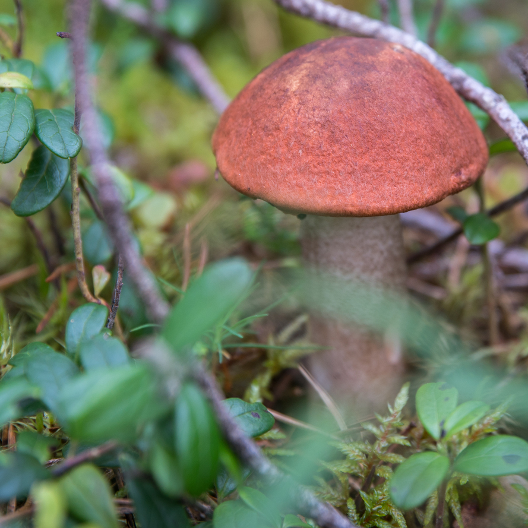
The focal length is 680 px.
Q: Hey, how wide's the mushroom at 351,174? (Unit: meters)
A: Approximately 0.068 meters
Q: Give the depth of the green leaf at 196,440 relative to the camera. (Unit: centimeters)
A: Approximately 12.4 centimeters
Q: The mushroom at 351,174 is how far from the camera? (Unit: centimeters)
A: Approximately 16.7 centimeters
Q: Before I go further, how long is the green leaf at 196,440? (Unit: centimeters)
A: Approximately 2.0 centimeters
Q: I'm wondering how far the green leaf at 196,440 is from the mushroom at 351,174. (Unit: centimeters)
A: Approximately 7.7 centimeters
